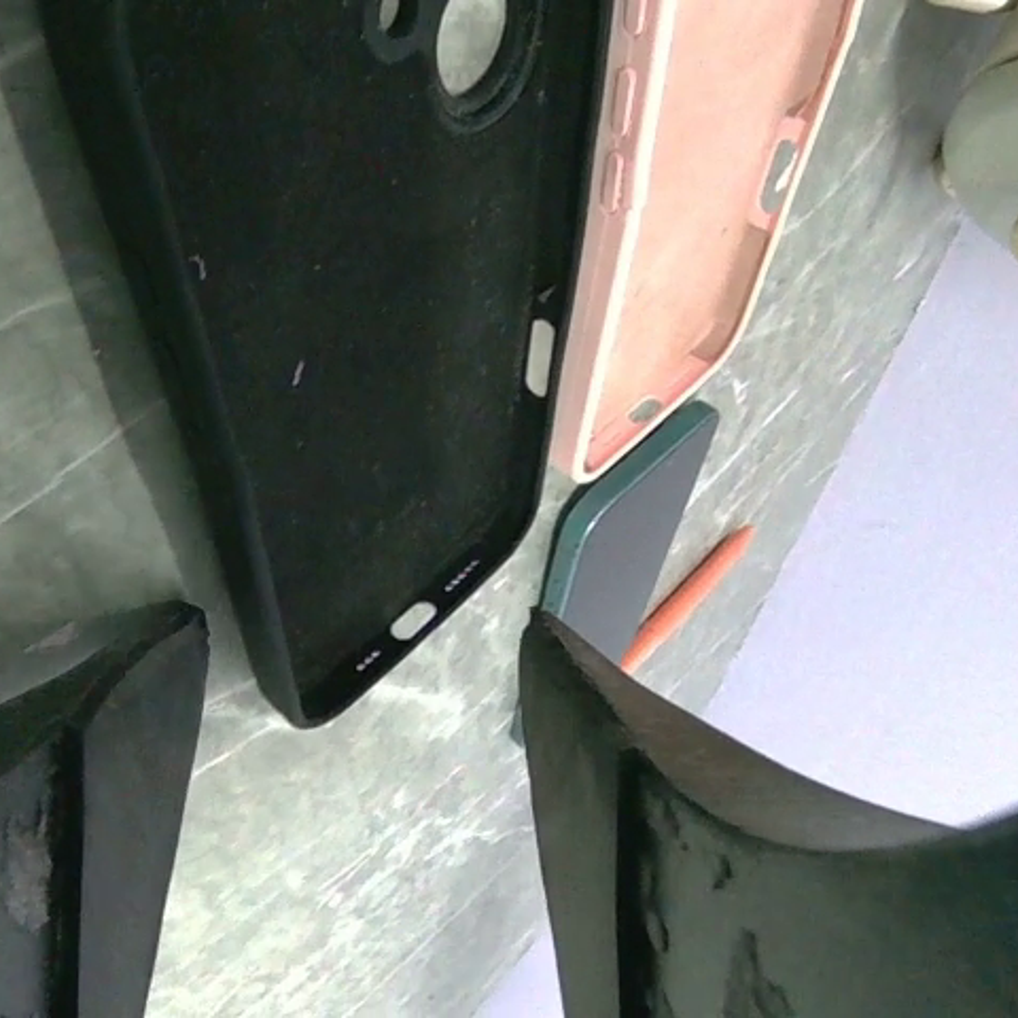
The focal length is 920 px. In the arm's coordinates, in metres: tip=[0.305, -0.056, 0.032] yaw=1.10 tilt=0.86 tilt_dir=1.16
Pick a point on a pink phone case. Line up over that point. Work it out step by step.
Pink phone case: pixel (722, 68)
Going straight down, the gripper lands at: (286, 566)
Gap right in the image: about 0.116 m
Gap up in the image: about 0.049 m
Image right, in the arm's axes = (cos(yaw), sin(yaw)) = (cos(1.10), sin(1.10)) = (0.454, 0.891)
Image up, in the arm's axes = (-sin(yaw), cos(yaw)) = (-0.891, 0.454)
Move = gap right * image right + gap up * image up = 0.116 * (0.454, 0.891) + 0.049 * (-0.891, 0.454) = (0.009, 0.126) m
New position = tip + move = (0.305, -0.056) + (0.009, 0.126) = (0.314, 0.070) m
Distance to move = sqrt(0.009^2 + 0.126^2) = 0.126 m
Lined up to begin with (within 0.02 m)? 0.126 >= 0.02, so no
